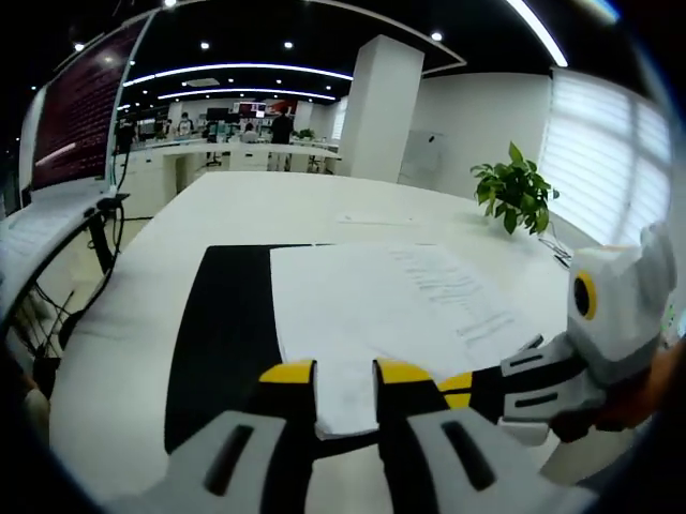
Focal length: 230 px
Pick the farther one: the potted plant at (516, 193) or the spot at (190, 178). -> spot at (190, 178)
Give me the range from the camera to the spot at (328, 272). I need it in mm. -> 319
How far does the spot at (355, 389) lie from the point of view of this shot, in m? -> 0.17
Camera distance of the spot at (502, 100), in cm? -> 183
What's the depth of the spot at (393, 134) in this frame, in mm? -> 2639
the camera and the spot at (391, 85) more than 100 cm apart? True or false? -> true
